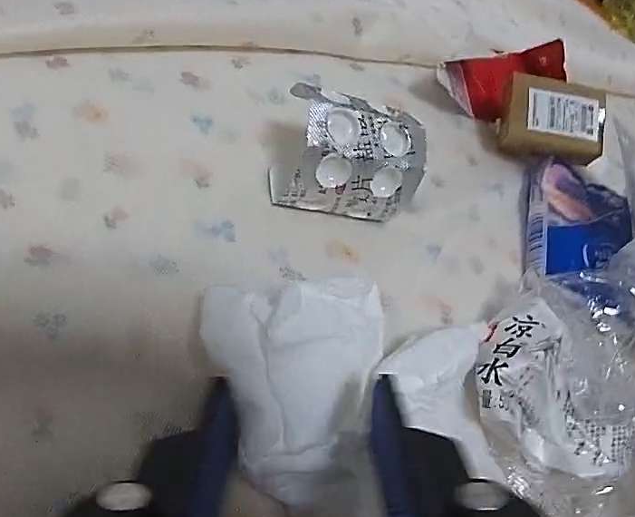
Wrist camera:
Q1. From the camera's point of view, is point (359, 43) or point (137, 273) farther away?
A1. point (359, 43)

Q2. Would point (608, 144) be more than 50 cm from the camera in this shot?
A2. no

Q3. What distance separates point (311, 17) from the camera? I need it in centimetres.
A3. 21.8 cm

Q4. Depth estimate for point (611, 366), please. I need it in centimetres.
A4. 17.3 cm

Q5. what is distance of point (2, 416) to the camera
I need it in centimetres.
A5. 10.5 cm

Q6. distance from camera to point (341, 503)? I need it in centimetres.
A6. 11.8 cm

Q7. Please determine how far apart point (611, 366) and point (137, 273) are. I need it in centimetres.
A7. 15.7 cm

